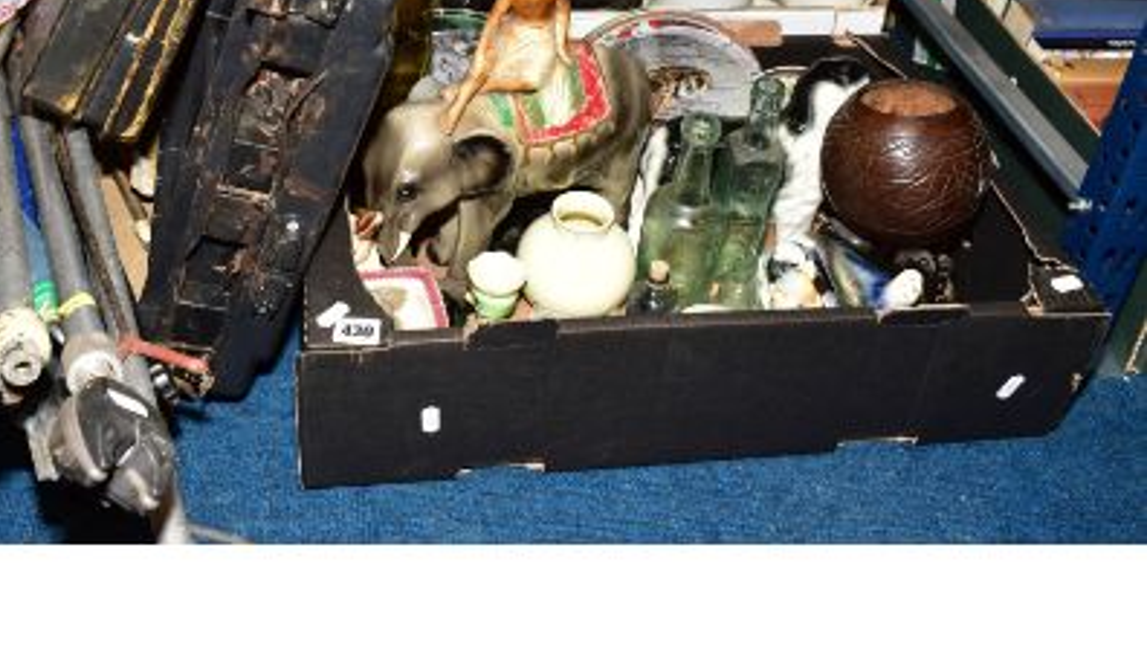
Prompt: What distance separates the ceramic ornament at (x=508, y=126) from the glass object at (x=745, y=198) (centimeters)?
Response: 18.8

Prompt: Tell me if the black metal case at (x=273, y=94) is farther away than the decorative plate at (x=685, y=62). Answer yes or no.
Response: No

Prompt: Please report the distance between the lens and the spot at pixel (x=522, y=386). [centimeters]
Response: 160.5

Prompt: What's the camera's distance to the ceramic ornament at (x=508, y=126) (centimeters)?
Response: 165.2

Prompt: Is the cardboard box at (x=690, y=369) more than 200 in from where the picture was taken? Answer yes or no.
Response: No

